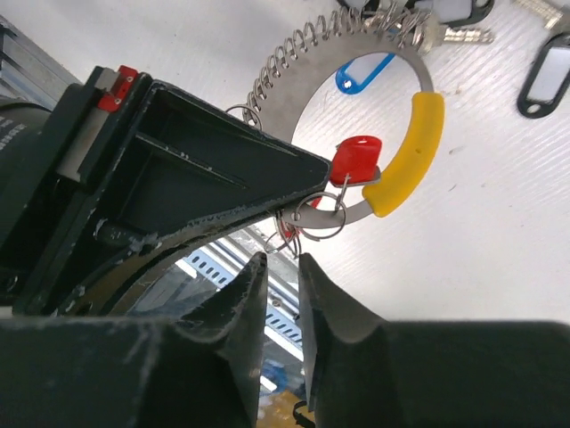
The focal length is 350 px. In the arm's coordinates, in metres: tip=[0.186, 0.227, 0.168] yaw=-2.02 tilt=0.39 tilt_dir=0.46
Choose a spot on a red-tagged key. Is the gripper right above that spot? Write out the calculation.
Red-tagged key: pixel (354, 160)
Where the gripper would land: (346, 127)
Error right in the picture ≈ 0.022 m
Error up in the picture ≈ 0.034 m, after correcting for the viewing angle (in raw pixels, the point is below the landing spot)
Picture right, in the arm's axes = (cos(yaw), sin(yaw)) = (cos(-2.02), sin(-2.02)) = (-0.434, -0.901)
Picture up, in the arm's axes = (-sin(yaw), cos(yaw)) = (0.901, -0.434)
Move = error right × picture right + error up × picture up = 0.022 × (-0.434, -0.901) + 0.034 × (0.901, -0.434) = (0.021, -0.035) m
Goal = tip + move = (0.186, 0.227) + (0.021, -0.035) = (0.207, 0.192) m
Distance to move = √(0.021² + (-0.035)²) = 0.041 m
Lined up (within 0.02 m)? 0.041 ≥ 0.02, so no
